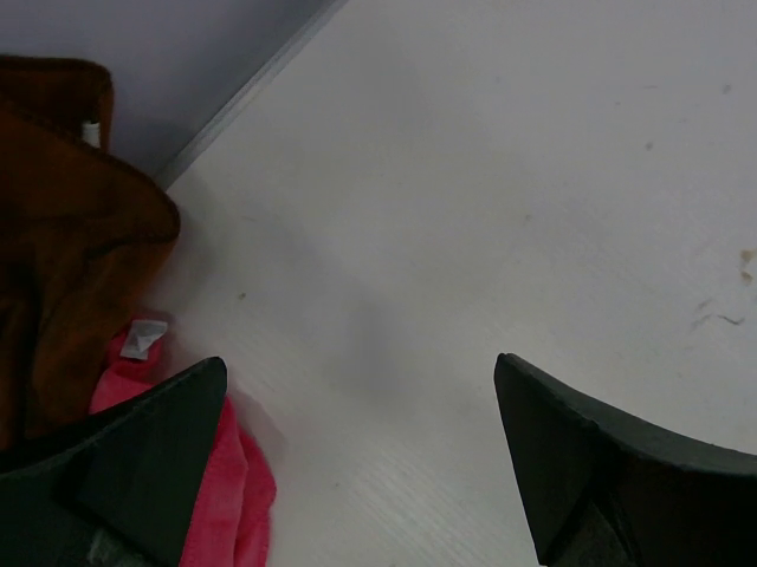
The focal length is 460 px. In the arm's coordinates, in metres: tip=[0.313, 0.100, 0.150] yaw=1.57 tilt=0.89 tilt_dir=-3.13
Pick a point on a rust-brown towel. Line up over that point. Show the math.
Rust-brown towel: pixel (70, 238)
Where the gripper would land: (374, 337)
Gap right in the image ≈ -0.163 m
Gap up in the image ≈ 0.055 m
Image right, in the arm's axes = (cos(yaw), sin(yaw)) = (cos(1.57), sin(1.57)) = (0.001, 1.000)
Image up, in the arm's axes = (-sin(yaw), cos(yaw)) = (-1.000, 0.001)
Move = gap right × image right + gap up × image up = -0.163 × (0.001, 1.000) + 0.055 × (-1.000, 0.001) = (-0.055, -0.163) m
Goal = tip + move = (0.313, 0.100) + (-0.055, -0.163) = (0.258, -0.063) m
Distance to move = √((-0.055)² + (-0.163)²) = 0.172 m
Lined up before moving (within 0.02 m)? 0.172 ≥ 0.02, so no
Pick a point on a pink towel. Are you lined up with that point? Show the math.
Pink towel: pixel (232, 496)
Where the gripper would land: (374, 337)
Gap right in the image ≈ -0.072 m
Gap up in the image ≈ -0.082 m
Image right, in the arm's axes = (cos(yaw), sin(yaw)) = (cos(1.57), sin(1.57)) = (0.001, 1.000)
Image up, in the arm's axes = (-sin(yaw), cos(yaw)) = (-1.000, 0.001)
Move = gap right × image right + gap up × image up = -0.072 × (0.001, 1.000) + (-0.082) × (-1.000, 0.001) = (0.082, -0.072) m
Goal = tip + move = (0.313, 0.100) + (0.082, -0.072) = (0.395, 0.028) m
Distance to move = √(0.082² + (-0.072)²) = 0.109 m
Lined up (within 0.02 m)? 0.109 ≥ 0.02, so no
